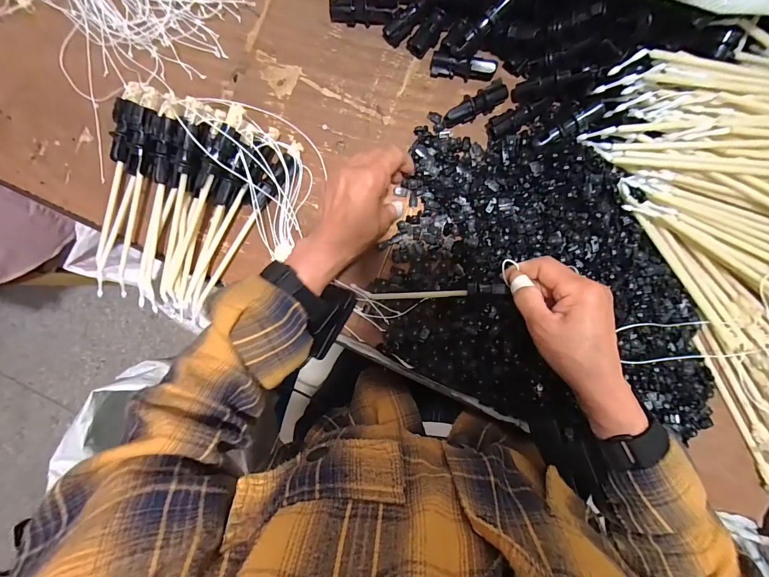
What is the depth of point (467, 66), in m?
0.376
